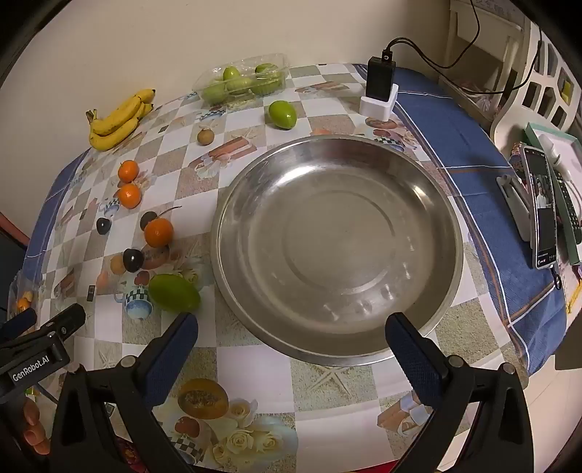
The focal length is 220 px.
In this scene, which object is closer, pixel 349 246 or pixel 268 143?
pixel 349 246

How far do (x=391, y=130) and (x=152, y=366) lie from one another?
0.373 metres

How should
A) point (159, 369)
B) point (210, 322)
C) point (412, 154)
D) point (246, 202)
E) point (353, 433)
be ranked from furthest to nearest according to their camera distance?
1. point (412, 154)
2. point (246, 202)
3. point (210, 322)
4. point (353, 433)
5. point (159, 369)

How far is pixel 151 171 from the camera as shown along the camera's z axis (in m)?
0.307

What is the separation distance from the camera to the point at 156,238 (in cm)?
21.7

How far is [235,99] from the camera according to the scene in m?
0.355

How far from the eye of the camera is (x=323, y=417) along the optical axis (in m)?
0.142

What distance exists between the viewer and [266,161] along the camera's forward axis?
230mm

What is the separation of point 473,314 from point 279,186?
0.832ft

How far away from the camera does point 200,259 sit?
0.226 m

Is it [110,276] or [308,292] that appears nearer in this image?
[308,292]

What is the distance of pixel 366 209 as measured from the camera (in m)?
0.225

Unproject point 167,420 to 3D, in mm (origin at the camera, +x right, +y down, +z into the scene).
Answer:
(-121, 168, 148)

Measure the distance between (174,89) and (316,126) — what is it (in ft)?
1.411

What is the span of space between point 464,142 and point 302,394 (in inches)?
16.87

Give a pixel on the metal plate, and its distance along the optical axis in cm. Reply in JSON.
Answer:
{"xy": [338, 233], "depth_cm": 21.8}

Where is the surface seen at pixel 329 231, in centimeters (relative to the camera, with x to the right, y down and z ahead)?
(3.9, -1.8, 22.0)

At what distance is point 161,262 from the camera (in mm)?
231
